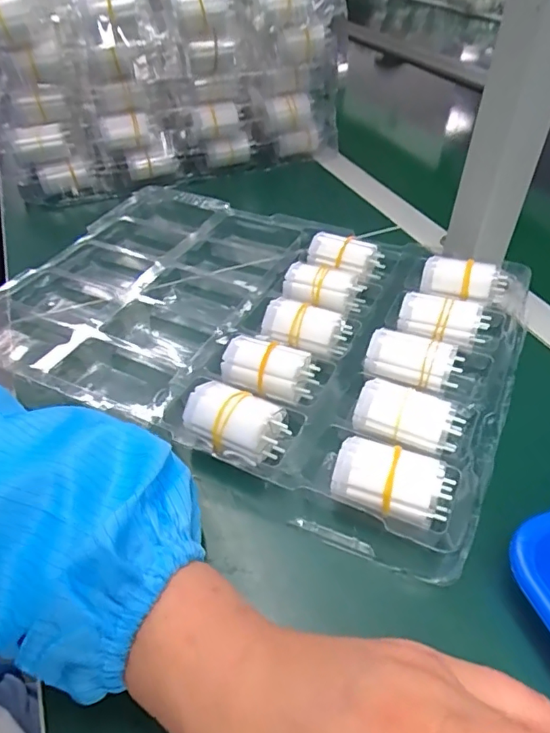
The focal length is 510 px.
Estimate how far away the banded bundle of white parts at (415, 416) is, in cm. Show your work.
Opposite edges: (357, 400), (462, 434)
Real span: about 7.0 cm
Apparent span = sqrt((462 - 357)^2 + (434 - 400)^2) = 110 px
Depth = focal length * real span / apparent span = 510 * 7.0 / 110 = 32.5 cm
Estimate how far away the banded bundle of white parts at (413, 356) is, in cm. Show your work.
Opposite edges: (367, 347), (460, 373)
Real span: about 6.8 cm
Apparent span = sqrt((460 - 367)^2 + (373 - 347)^2) = 97 px
Depth = focal length * real span / apparent span = 510 * 6.8 / 97 = 35.8 cm
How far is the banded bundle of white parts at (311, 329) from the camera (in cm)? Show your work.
Opposite edges: (263, 316), (348, 344)
Real span: about 6.8 cm
Apparent span = sqrt((348 - 263)^2 + (344 - 316)^2) = 89 px
Depth = focal length * real span / apparent span = 510 * 6.8 / 89 = 39.0 cm
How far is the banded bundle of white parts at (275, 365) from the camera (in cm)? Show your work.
Opposite edges: (224, 352), (318, 385)
Real span: about 7.0 cm
Apparent span = sqrt((318 - 224)^2 + (385 - 352)^2) = 100 px
Depth = focal length * real span / apparent span = 510 * 7.0 / 100 = 35.7 cm
